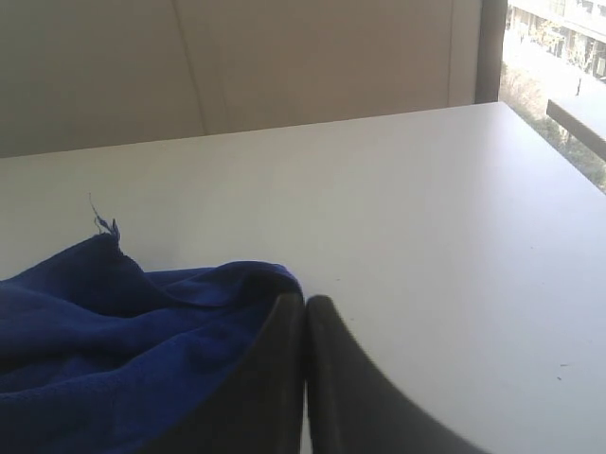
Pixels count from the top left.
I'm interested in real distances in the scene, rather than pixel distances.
Question: What is the Euclidean distance between the point at <180, 70> and the point at <71, 217>? Roughly is fine.
Answer: 365 mm

Question: what is distance of the point at <349, 418> to the camera
Roughly is fine.
Answer: 67 mm

Question: Of the point at <373, 299> and the point at <180, 70>, which sits deeper in the scene?
Answer: the point at <180, 70>

Question: What's the camera depth reading for the point at <287, 35>? Roughly is fine.
Answer: 808 mm

Question: Is the point at <508, 183> out past 200 mm from the camera?
Answer: yes

